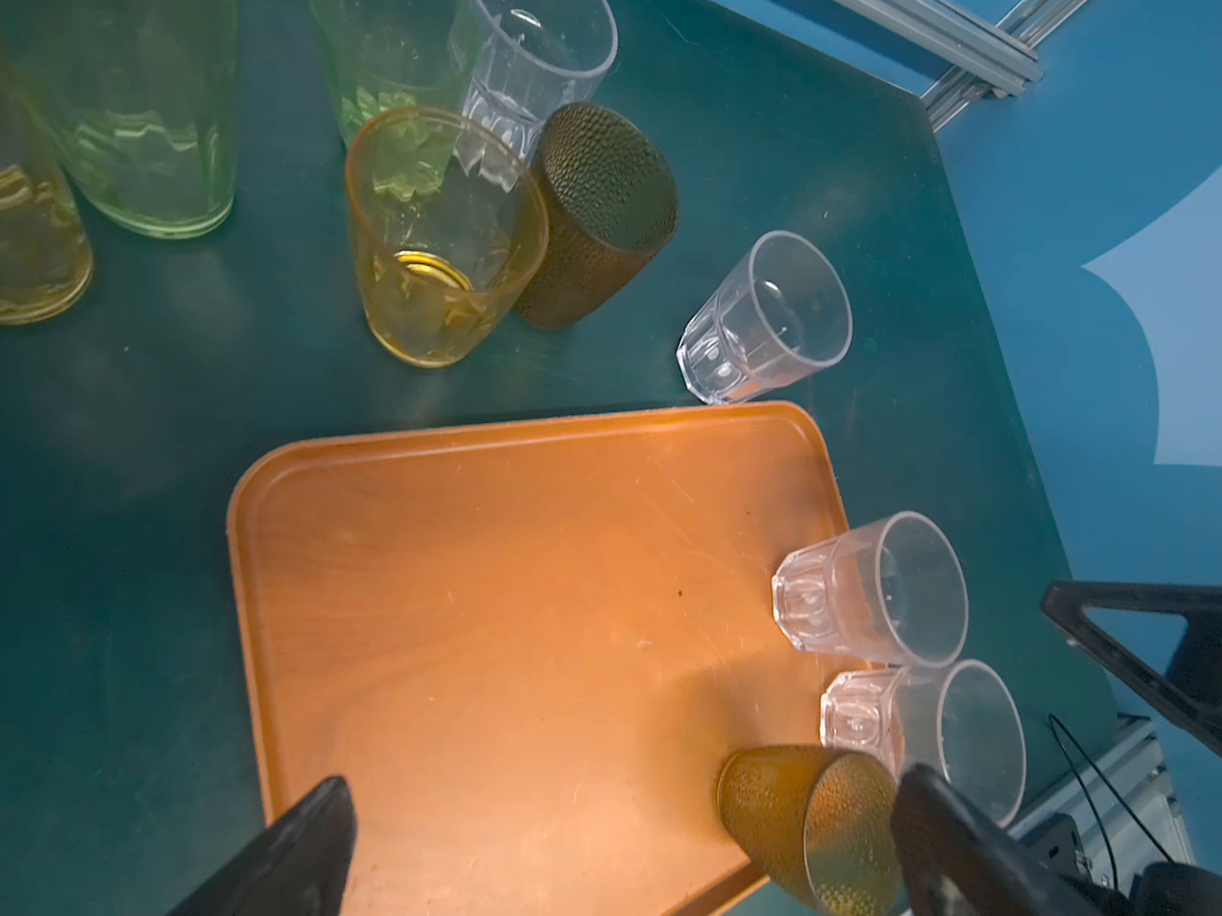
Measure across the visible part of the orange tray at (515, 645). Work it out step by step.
Real span ≈ 30.9 cm
Edge pixels: (250, 700), (796, 652)
Span in pixels = sqrt((796 - 250)^2 + (700 - 652)^2) = 548 px
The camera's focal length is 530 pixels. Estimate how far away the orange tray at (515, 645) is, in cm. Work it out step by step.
Depth = focal length * real span / span in pixels = 530 * 30.9 / 548 = 29.9 cm
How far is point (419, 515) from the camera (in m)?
0.273
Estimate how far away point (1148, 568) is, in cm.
55.3
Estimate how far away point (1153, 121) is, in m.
0.524
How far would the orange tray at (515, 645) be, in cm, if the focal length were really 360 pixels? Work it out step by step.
Depth = focal length * real span / span in pixels = 360 * 30.9 / 548 = 20.3 cm
